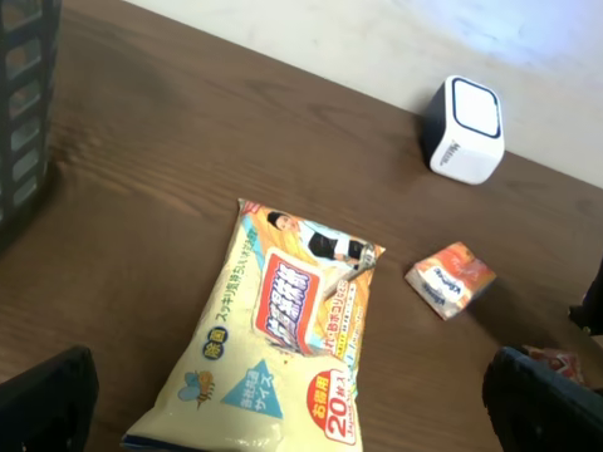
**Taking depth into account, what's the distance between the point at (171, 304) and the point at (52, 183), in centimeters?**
13.7 cm

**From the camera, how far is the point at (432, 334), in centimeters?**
35.4 cm

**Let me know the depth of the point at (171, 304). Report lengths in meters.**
0.281 m

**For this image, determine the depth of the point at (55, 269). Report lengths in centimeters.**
26.6 cm

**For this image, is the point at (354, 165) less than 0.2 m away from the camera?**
no

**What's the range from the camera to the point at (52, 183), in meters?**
0.308 m

